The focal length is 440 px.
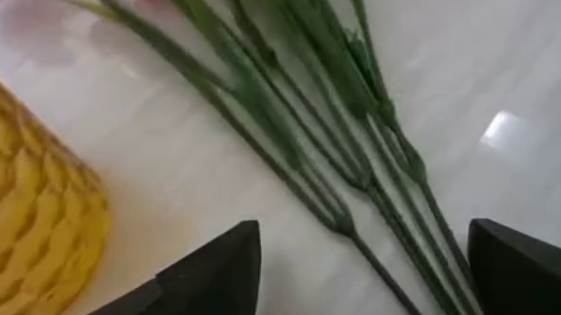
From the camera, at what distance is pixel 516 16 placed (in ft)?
0.473

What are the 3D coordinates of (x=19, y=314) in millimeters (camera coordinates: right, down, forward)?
(-68, 41, 120)

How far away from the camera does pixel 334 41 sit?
0.146 m

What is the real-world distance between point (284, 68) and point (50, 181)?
7.7 cm

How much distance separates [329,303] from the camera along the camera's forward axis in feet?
0.371

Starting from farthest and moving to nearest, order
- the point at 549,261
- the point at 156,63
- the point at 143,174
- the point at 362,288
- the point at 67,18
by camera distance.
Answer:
the point at 67,18
the point at 156,63
the point at 143,174
the point at 362,288
the point at 549,261

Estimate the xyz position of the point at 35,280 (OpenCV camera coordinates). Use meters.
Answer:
(-0.064, 0.032, 0.121)

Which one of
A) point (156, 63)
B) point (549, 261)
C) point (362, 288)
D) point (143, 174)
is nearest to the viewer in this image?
point (549, 261)

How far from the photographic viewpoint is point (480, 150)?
0.124 meters

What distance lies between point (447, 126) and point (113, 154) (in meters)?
0.107

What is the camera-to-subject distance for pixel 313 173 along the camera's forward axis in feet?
0.430

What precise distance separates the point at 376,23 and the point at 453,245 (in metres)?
0.082

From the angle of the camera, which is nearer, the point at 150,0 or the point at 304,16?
the point at 304,16

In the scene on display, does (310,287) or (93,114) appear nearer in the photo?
(310,287)

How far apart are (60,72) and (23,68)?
0.017 meters

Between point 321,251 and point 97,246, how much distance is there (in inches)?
2.60

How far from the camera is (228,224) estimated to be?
0.129 m

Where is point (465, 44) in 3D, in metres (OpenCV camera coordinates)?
(0.062, -0.038, 0.143)

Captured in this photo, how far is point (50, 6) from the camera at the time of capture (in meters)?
0.191

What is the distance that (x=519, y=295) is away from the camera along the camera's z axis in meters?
0.077

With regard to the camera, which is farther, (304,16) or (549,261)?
(304,16)

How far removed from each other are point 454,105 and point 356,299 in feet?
0.219

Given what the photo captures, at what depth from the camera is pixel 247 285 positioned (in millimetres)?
95
